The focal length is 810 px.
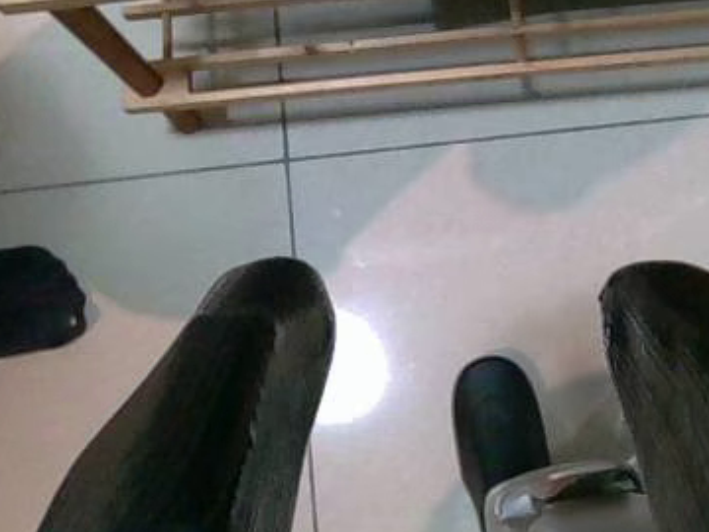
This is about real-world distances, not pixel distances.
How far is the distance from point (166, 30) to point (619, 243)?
428mm

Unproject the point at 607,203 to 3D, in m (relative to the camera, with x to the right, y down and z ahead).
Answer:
(0.213, -0.052, 0.661)

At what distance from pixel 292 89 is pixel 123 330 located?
251 mm

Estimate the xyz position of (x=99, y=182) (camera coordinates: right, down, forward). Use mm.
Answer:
(-225, -75, 722)

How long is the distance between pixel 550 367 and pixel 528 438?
3.34 inches

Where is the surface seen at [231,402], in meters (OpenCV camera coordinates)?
(-0.010, 0.011, 0.069)

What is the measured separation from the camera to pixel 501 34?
0.675 meters

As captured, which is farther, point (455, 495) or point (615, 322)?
point (455, 495)

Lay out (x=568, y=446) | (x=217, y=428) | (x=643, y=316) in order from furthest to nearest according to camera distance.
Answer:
(x=568, y=446) > (x=643, y=316) > (x=217, y=428)

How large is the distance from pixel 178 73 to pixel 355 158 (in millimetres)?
167

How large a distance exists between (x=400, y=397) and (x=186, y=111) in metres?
0.307

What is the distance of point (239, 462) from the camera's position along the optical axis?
65 millimetres

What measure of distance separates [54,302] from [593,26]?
1.714ft

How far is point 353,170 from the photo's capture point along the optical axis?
2.242 ft

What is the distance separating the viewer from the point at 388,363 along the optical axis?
676 mm

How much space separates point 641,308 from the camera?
90 millimetres

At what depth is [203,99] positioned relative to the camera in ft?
2.225

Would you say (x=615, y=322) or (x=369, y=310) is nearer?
(x=615, y=322)

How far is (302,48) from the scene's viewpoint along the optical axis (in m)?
0.678

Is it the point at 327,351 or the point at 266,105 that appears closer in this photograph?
the point at 327,351

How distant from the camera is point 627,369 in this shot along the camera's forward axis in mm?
96

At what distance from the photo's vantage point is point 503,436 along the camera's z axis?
596 millimetres

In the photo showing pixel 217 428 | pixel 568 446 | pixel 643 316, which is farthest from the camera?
pixel 568 446
